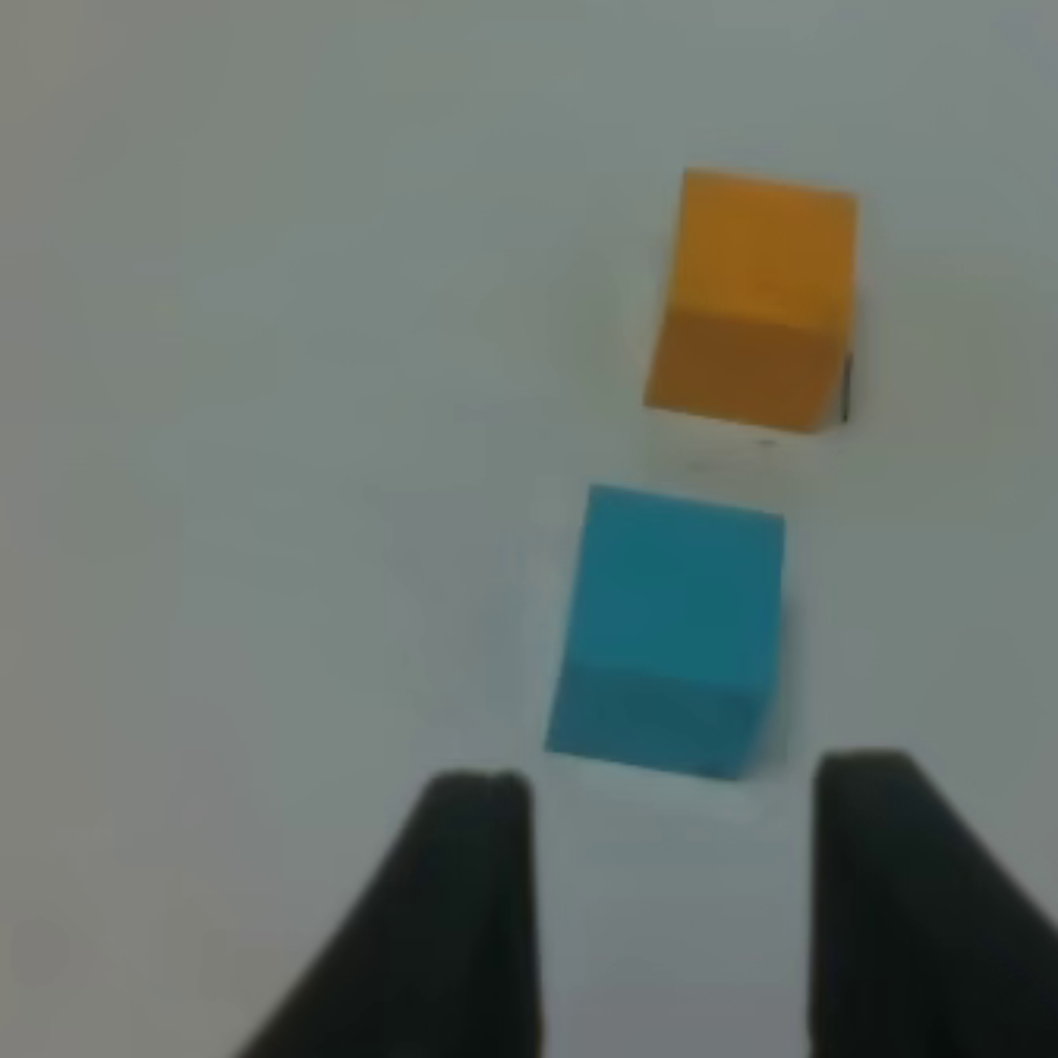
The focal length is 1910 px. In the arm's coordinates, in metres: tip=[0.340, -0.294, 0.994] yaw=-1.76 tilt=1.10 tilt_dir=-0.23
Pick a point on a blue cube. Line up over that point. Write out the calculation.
Blue cube: at (672, 628)
Spot straight below the gripper: below the image
Gap right in the image ≈ 0.036 m
Gap up in the image ≈ 0.141 m
Image right, in the arm's axes = (cos(yaw), sin(yaw)) = (cos(-1.76), sin(-1.76)) = (-0.188, -0.982)
Image up, in the arm's axes = (-sin(yaw), cos(yaw)) = (0.982, -0.188)
Move = gap right · image right + gap up · image up = 0.036 · (-0.188, -0.982) + 0.141 · (0.982, -0.188) = (0.132, -0.062) m
Goal = tip + move = (0.340, -0.294) + (0.132, -0.062) = (0.472, -0.356) m
Distance to move = √(0.132² + (-0.062)²) = 0.146 m
Lined up to begin with (within 0.02 m)? 0.146 ≥ 0.02, so no
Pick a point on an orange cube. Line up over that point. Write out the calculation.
Orange cube: at (760, 294)
Spot straight below the gripper: below the image
Gap right in the image ≈ 0.058 m
Gap up in the image ≈ 0.223 m
Image right, in the arm's axes = (cos(yaw), sin(yaw)) = (cos(-1.76), sin(-1.76)) = (-0.188, -0.982)
Image up, in the arm's axes = (-sin(yaw), cos(yaw)) = (0.982, -0.188)
Move = gap right · image right + gap up · image up = 0.058 · (-0.188, -0.982) + 0.223 · (0.982, -0.188) = (0.208, -0.099) m
Goal = tip + move = (0.340, -0.294) + (0.208, -0.099) = (0.548, -0.393) m
Distance to move = √(0.208² + (-0.099)²) = 0.230 m
Lined up to begin with (within 0.02 m)? 0.230 ≥ 0.02, so no
